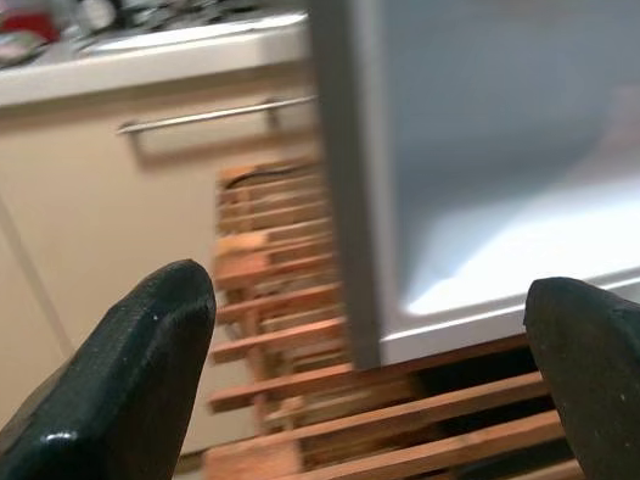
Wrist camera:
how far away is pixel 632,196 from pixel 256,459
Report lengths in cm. Approximately 35.8 centimetres.
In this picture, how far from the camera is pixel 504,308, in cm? Maybe 31.8 centimetres.
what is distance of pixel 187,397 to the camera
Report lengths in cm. Roughly 8.6 centimetres from the viewpoint.
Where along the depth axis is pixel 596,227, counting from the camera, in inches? Maybe 14.4 inches.
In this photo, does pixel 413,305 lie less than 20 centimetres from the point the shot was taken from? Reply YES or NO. NO
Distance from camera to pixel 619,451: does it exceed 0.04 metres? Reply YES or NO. YES
